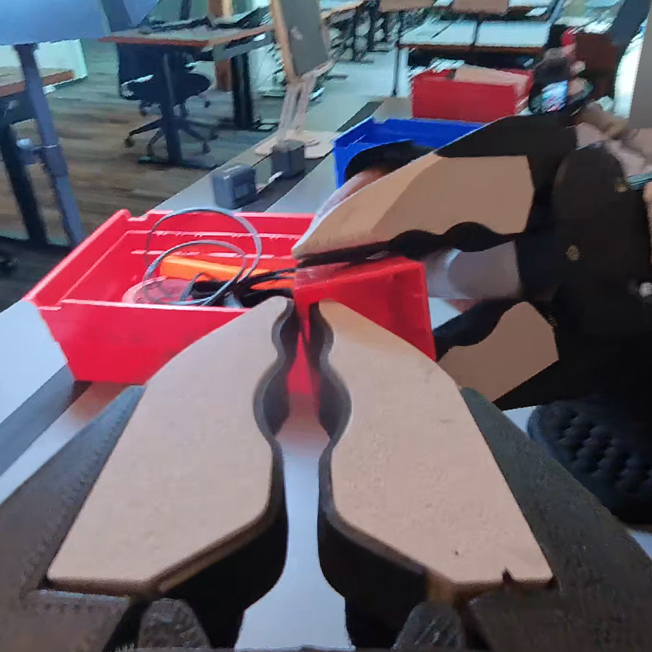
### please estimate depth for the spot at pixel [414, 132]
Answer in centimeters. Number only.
102.3

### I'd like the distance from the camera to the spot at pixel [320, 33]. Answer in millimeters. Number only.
1172

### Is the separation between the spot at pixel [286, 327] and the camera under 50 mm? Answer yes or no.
No

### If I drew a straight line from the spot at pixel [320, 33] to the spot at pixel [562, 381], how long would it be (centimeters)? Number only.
119.1

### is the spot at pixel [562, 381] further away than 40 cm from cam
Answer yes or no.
No

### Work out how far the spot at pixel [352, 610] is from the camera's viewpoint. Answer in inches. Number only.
12.7

